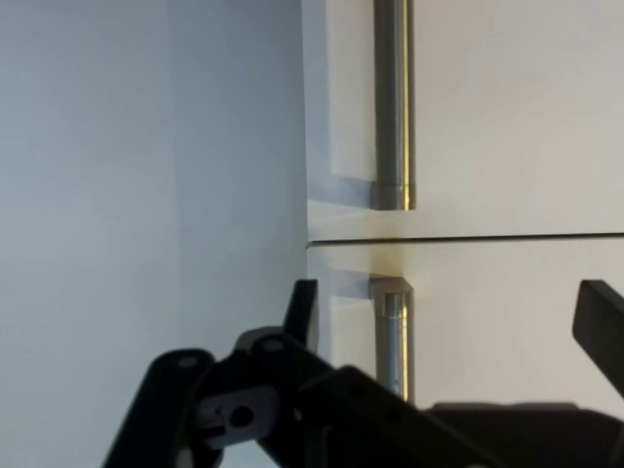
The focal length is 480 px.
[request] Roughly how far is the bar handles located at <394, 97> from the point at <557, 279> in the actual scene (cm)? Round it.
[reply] My estimate is 12cm.
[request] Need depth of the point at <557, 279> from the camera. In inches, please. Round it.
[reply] 9in from the camera.
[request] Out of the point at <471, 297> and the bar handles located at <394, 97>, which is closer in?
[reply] The bar handles located at <394, 97> is in front.
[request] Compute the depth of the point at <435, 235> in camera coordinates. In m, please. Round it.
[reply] 0.22m from the camera.
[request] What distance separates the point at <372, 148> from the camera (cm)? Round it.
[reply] The depth is 22cm.
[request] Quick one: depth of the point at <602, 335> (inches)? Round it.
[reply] Maybe 5in.
